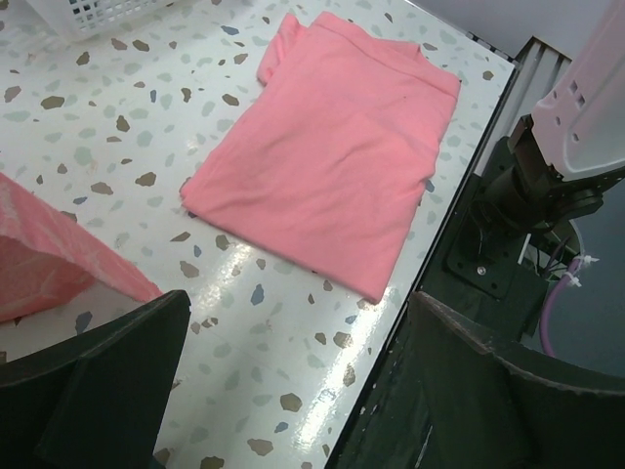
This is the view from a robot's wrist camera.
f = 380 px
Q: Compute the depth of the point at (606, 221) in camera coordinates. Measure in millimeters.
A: Roughly 457 mm
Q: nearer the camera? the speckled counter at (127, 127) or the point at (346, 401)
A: The point at (346, 401)
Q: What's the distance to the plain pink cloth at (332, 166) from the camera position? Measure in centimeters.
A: Roughly 39.9 cm
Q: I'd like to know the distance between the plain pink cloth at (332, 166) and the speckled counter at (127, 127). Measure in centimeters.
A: Roughly 21.3 cm
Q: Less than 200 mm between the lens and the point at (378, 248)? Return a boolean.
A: False
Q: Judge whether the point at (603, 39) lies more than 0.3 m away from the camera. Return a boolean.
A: False
